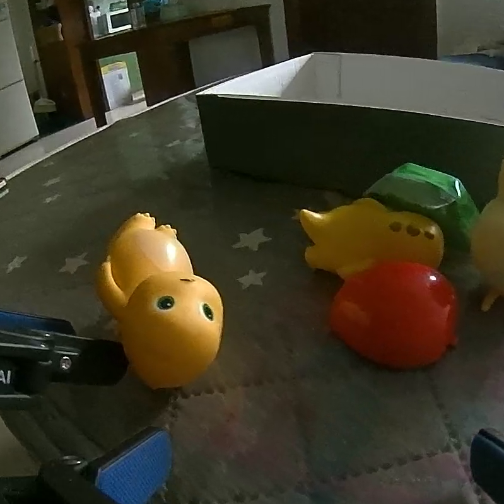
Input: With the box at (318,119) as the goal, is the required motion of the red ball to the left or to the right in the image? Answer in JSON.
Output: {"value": "left"}
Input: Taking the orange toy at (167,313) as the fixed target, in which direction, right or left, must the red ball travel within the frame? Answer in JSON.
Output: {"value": "left"}
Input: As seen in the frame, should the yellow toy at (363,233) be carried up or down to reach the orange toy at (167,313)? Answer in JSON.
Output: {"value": "down"}
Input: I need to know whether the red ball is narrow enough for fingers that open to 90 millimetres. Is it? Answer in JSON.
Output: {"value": true}
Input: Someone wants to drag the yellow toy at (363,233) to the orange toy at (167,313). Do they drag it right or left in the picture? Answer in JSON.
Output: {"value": "left"}
